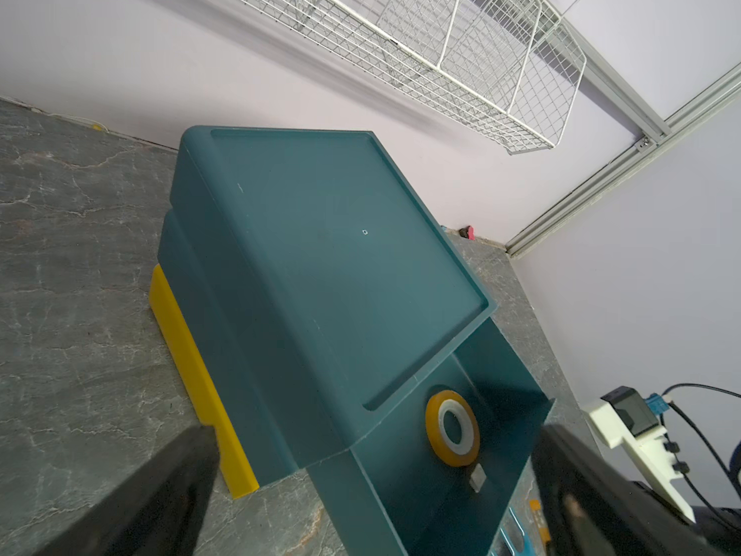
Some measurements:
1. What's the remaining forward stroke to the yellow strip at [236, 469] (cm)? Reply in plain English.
11.1 centimeters more.
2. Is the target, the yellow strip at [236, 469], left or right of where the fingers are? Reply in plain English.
My answer: left.
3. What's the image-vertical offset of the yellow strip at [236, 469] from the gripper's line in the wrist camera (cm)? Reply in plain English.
19.0 centimeters down.
